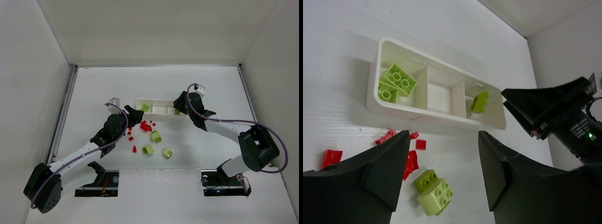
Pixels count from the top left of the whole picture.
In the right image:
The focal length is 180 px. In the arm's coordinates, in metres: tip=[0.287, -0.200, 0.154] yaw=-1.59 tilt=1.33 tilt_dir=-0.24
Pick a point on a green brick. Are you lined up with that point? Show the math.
Green brick: at (433, 191)
Spot straight below the gripper: (377, 155)
Error right in the image ~ 0.075 m
Error up in the image ~ -0.050 m
Image right, in the arm's axes = (cos(yaw), sin(yaw)) = (cos(-1.59), sin(-1.59)) = (-0.019, -1.000)
Image up, in the arm's axes = (-sin(yaw), cos(yaw)) = (1.000, -0.019)
Move = error right * image right + error up * image up = 0.075 * (-0.019, -1.000) + (-0.050) * (1.000, -0.019) = (-0.051, -0.074) m
Target = tip + move = (0.287, -0.200) + (-0.051, -0.074) = (0.236, -0.274) m
Length of the move = sqrt((-0.051)**2 + (-0.074)**2) = 0.090 m
Lined up (within 0.02 m)? 0.090 >= 0.02, so no
